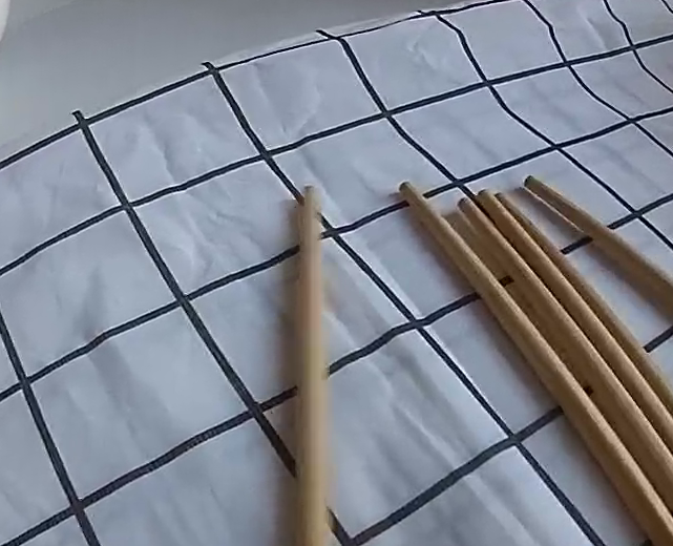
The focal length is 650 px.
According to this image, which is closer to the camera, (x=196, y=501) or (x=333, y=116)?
(x=196, y=501)

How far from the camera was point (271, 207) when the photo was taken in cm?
19.0

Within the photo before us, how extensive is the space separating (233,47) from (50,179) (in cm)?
12.0

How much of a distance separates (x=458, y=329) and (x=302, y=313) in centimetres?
4.0

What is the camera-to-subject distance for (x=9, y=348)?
0.155m

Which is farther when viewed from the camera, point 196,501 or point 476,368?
point 476,368

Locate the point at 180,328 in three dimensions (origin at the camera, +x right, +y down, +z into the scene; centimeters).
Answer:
(-4.0, 1.3, 16.1)

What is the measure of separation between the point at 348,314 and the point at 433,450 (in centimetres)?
4.3

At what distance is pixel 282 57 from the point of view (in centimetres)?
21.9

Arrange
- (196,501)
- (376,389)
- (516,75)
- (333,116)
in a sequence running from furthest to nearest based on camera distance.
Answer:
(516,75)
(333,116)
(376,389)
(196,501)

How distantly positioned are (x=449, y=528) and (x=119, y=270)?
4.35 inches

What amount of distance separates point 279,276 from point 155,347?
38mm

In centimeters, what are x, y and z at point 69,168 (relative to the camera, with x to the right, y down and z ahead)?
(-8.3, -3.6, 19.0)

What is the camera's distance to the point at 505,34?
0.811 ft

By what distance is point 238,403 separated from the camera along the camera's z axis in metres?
0.146

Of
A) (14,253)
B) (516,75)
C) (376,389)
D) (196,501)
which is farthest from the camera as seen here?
(516,75)

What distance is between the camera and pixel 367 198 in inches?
7.71

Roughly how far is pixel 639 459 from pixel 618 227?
0.084 m

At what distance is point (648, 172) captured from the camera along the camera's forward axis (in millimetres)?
216

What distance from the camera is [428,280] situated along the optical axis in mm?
174

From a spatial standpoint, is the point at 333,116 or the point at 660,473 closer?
the point at 660,473

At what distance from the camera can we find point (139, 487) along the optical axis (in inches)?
5.15

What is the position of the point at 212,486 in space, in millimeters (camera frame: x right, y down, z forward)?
(-27, 46, 132)
